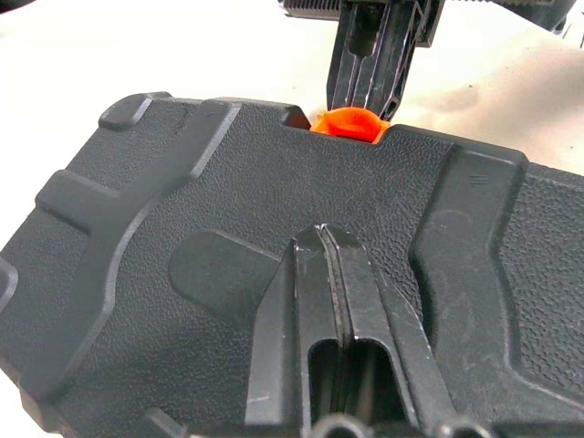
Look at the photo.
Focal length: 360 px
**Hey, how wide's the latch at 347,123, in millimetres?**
12 millimetres

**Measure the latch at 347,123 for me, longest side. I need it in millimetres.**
30 millimetres

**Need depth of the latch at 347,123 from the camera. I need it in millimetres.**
144 millimetres

